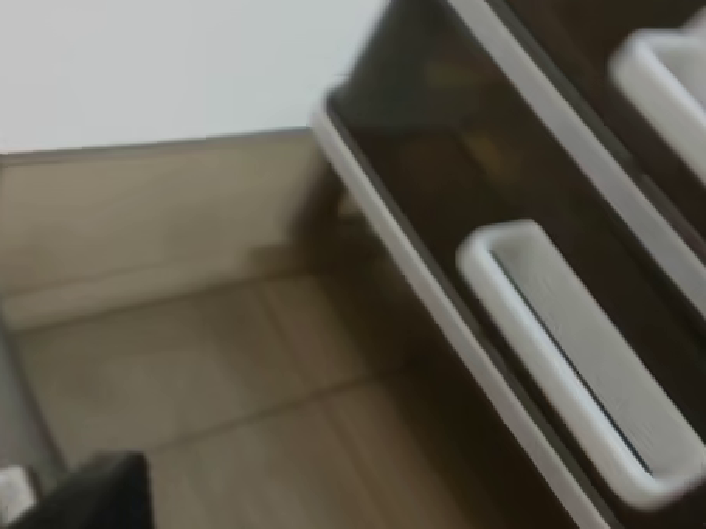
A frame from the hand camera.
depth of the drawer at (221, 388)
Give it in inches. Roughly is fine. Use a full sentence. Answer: In this image, the depth of the drawer at (221, 388) is roughly 16 in.
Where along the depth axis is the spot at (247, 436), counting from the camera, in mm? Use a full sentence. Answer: The spot at (247, 436) is at a depth of 406 mm.
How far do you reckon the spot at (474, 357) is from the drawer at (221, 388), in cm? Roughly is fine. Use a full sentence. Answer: From the spot at (474, 357) to the drawer at (221, 388) it is 12 cm.
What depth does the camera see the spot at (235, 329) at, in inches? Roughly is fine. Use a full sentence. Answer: The spot at (235, 329) has a depth from the camera of 17 in.
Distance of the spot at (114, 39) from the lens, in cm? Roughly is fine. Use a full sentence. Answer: The camera is separated from the spot at (114, 39) by 51 cm.
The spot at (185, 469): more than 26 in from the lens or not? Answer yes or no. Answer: no
